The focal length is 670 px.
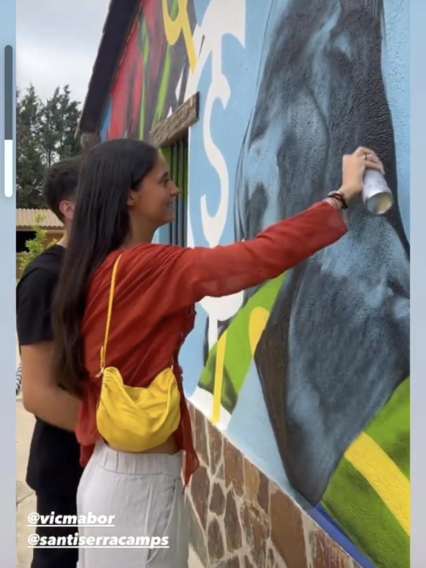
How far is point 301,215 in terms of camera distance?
4.00 ft

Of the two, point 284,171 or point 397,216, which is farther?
point 284,171

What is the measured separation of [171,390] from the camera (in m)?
1.33

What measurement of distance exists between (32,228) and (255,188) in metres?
1.01

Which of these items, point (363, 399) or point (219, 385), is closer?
point (363, 399)

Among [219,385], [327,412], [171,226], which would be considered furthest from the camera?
[171,226]

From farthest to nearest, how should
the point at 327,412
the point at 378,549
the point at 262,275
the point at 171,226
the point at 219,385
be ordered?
the point at 171,226
the point at 219,385
the point at 327,412
the point at 378,549
the point at 262,275

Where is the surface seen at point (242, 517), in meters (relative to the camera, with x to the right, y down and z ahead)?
(0.11, 0.84, 2.39)

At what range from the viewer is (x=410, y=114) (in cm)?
116

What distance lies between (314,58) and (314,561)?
1.37 meters

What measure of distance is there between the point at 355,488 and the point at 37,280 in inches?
35.8

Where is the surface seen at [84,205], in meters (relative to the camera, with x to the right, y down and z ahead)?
(-0.27, -0.17, 1.40)

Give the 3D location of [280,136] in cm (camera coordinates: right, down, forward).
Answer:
(21, -46, 208)

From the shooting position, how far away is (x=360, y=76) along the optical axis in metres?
1.57

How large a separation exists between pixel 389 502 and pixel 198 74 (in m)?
2.21

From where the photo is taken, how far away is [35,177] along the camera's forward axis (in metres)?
1.55

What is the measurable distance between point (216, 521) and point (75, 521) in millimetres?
1241

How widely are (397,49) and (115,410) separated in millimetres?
958

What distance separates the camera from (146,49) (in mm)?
3652

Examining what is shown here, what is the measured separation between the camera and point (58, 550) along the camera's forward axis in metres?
1.62

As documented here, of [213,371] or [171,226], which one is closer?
[213,371]

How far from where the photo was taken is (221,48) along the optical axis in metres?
2.71

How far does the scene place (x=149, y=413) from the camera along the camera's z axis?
4.26ft
